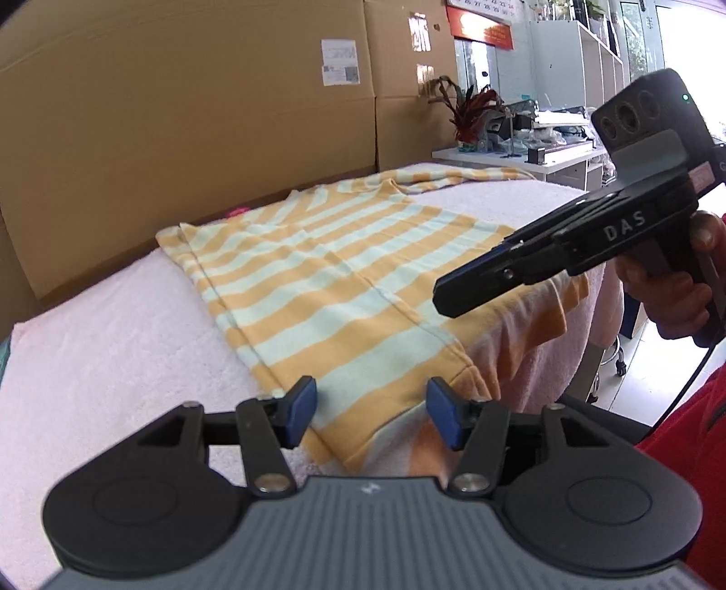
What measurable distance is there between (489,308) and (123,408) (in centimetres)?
25.4

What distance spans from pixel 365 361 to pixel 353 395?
24 mm

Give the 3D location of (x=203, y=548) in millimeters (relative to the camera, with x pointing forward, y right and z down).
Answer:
(40, -29, 42)

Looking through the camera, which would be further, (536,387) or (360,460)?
(536,387)

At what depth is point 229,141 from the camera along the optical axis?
0.442 m

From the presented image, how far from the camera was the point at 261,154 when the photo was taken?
0.488 meters

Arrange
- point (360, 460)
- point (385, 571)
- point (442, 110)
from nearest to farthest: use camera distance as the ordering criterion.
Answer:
point (385, 571) → point (360, 460) → point (442, 110)

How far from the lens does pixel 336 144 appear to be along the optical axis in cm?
56.8

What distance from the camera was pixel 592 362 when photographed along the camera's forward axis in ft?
1.868

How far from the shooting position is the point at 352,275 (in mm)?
258

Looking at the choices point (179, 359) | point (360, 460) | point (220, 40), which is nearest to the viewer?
point (360, 460)

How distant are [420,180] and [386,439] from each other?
0.437 m

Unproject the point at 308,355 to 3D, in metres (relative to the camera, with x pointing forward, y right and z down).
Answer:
(0.187, -0.037, 0.031)

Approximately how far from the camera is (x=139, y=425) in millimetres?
159

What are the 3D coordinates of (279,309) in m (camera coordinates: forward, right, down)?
(0.232, -0.067, 0.006)

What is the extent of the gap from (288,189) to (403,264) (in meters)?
0.367

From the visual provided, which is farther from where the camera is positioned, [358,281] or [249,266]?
[249,266]

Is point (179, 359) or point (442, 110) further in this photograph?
point (442, 110)

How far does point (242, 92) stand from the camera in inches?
16.39

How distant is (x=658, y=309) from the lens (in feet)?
0.513

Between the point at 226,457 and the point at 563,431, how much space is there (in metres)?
0.140

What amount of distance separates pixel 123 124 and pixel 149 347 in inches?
13.21

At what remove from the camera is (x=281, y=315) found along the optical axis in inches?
8.87
